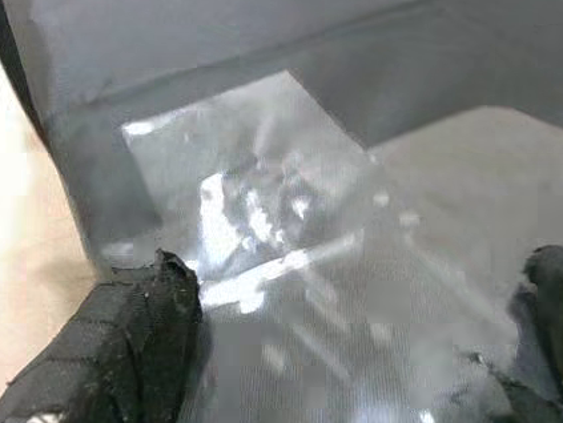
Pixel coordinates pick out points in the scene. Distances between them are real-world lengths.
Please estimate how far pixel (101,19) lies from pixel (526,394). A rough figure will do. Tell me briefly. My estimate is 20 centimetres.
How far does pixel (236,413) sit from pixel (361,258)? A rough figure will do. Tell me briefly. It comes to 4 centimetres.
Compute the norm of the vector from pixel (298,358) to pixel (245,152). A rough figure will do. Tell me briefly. My estimate is 7 centimetres.
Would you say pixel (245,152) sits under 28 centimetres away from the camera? yes
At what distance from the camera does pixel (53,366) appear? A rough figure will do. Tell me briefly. Depth: 7 centimetres.
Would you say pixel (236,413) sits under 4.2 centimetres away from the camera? no
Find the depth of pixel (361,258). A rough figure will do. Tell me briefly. Somewhere near 12 centimetres.
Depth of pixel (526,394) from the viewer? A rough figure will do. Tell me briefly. The camera is 9 centimetres from pixel (526,394).
